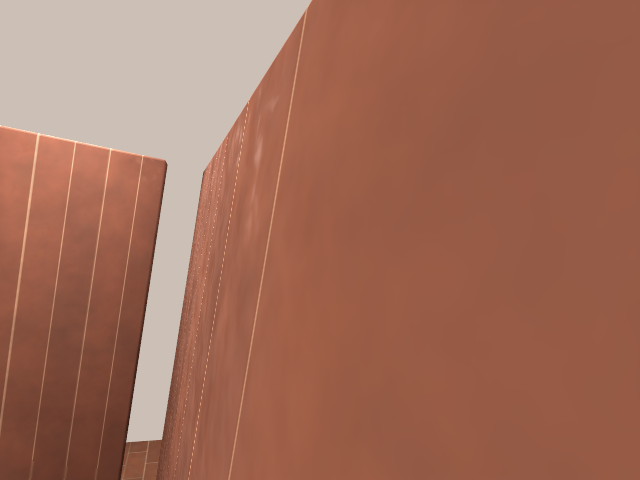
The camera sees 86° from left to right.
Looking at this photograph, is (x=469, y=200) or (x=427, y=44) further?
(x=427, y=44)

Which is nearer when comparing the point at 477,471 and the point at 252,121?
the point at 477,471

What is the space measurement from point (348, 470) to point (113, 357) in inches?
67.13

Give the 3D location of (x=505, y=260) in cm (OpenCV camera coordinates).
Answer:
(3.7, 0.4, 6.8)

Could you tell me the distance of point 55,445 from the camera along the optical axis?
144.5 centimetres

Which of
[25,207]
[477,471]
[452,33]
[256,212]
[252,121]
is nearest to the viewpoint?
[477,471]

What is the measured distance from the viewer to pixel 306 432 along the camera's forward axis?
143 millimetres

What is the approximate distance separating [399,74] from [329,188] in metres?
0.058

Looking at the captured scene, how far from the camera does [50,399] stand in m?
1.420

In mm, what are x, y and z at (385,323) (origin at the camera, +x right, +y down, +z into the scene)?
(20, 25, 102)

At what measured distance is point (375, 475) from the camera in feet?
0.317

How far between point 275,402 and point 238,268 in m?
0.188

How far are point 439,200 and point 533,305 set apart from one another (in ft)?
0.116

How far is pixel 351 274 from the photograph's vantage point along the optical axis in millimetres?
126

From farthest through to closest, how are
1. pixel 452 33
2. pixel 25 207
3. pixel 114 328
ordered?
pixel 114 328, pixel 25 207, pixel 452 33

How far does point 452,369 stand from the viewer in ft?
0.251

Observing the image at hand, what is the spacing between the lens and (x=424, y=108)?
0.326ft

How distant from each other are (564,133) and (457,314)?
0.041 meters

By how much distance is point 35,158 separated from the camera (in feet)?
4.321

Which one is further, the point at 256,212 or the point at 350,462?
the point at 256,212

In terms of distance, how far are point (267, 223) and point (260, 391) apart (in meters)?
0.117

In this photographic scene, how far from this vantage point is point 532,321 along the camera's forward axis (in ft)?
0.201

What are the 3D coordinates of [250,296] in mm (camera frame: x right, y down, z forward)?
(-57, 46, 281)
